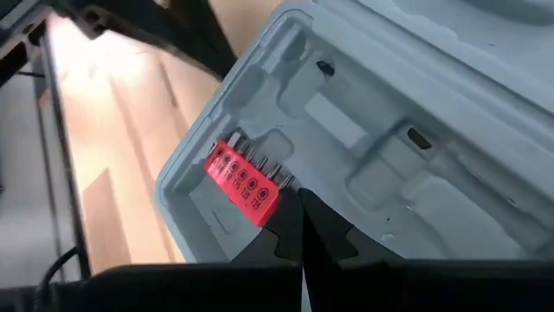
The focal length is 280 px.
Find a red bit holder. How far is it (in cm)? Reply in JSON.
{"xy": [251, 190], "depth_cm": 12.1}
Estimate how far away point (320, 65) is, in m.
0.122
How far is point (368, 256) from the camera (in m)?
0.060
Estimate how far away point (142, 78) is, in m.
0.209
